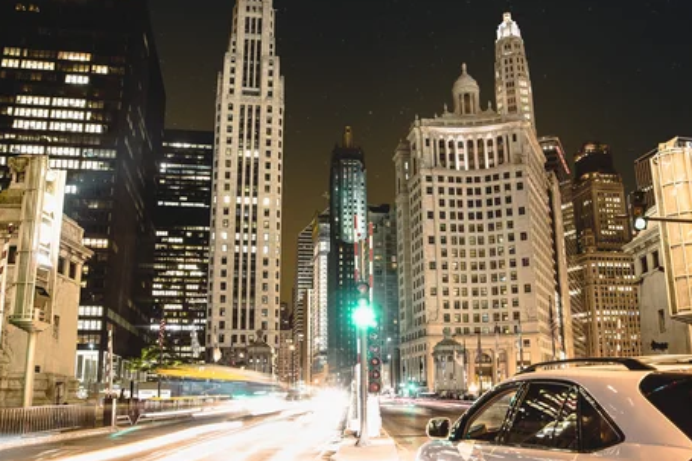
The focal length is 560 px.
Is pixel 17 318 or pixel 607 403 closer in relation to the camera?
pixel 607 403

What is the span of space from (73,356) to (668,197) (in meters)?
49.6

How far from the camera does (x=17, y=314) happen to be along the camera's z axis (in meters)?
30.5

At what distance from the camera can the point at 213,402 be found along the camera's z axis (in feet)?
203

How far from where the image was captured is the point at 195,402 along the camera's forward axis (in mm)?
56036

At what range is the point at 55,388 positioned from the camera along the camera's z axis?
4613 centimetres

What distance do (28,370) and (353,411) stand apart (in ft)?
56.1

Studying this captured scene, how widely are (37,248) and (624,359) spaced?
34.3 metres

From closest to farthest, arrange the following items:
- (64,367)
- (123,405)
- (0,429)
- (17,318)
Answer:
(0,429), (17,318), (123,405), (64,367)

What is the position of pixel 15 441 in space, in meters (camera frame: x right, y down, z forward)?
(-11.89, 7.63, 20.10)

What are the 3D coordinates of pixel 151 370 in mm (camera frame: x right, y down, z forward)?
(-25996, 18745, 74632)

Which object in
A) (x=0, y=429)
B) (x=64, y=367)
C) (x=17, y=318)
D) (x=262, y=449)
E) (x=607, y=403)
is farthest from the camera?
(x=64, y=367)

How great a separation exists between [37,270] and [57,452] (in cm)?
1958

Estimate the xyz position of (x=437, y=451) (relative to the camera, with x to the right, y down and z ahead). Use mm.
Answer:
(882, 2131, 5322)

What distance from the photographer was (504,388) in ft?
15.2

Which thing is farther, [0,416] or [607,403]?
[0,416]

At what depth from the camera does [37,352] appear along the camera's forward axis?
1756 inches

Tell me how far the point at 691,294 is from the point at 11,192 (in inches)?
1996

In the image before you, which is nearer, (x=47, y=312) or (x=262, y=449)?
(x=262, y=449)

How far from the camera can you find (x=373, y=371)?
52.3 ft

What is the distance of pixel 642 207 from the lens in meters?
15.4

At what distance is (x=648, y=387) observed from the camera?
3.11 m

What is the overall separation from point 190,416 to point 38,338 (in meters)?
14.0
